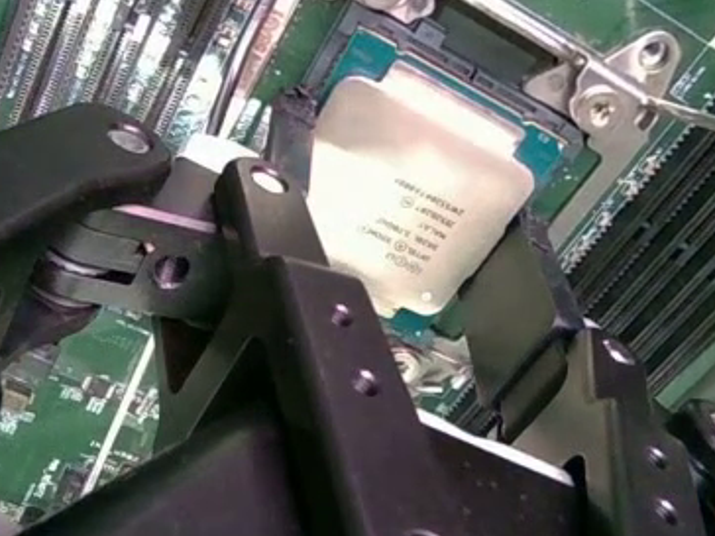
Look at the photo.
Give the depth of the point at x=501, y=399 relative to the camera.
About 13.5 cm.

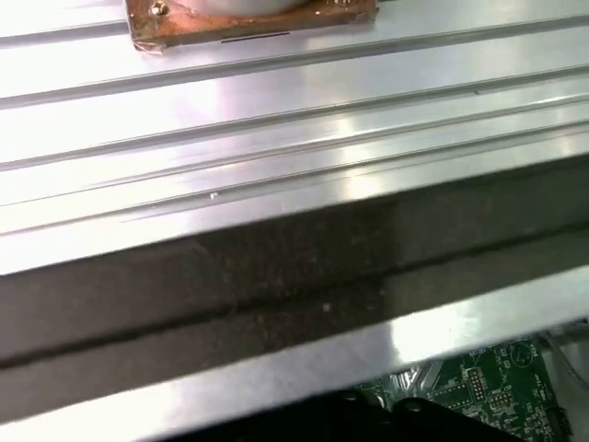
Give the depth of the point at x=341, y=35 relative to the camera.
About 24.0 cm.

